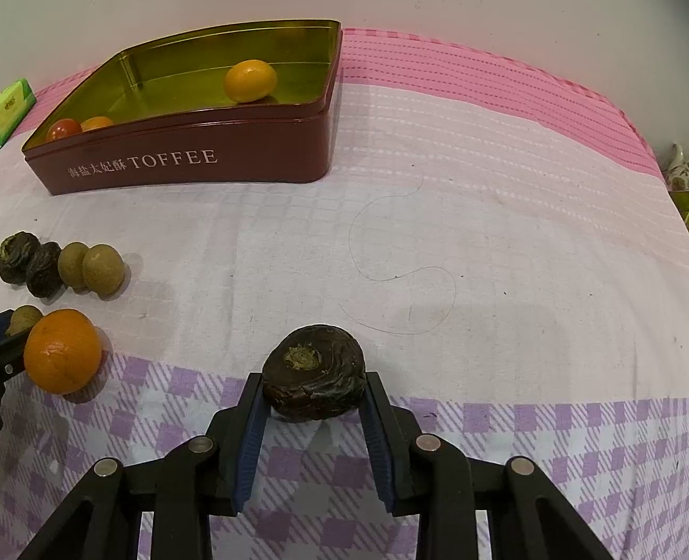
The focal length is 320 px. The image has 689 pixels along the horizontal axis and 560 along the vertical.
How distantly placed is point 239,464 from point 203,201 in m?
0.15

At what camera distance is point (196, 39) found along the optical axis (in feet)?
0.74

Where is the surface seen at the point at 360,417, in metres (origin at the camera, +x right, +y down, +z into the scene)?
(0.007, 0.053, 0.118)

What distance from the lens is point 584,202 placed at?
19.6cm

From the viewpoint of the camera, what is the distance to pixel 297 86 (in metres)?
0.24

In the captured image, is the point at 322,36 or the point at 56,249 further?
the point at 322,36

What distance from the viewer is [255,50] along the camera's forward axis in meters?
0.25

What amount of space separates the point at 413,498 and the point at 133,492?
6.9 cm

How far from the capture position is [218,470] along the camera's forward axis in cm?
6.7

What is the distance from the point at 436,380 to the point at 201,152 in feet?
0.54

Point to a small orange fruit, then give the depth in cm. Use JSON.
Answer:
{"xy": [251, 80], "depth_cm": 19.9}

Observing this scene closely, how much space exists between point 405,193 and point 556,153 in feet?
0.55

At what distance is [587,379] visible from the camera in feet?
0.43

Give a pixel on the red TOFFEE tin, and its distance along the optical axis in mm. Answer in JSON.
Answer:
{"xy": [188, 163], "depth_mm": 162}

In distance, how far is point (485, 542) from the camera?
0.308 ft

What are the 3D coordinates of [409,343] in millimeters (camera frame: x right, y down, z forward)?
(28, 27, 136)

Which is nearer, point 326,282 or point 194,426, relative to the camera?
point 194,426

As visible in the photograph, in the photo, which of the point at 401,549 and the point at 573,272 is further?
the point at 573,272

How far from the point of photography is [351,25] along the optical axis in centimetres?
31.0
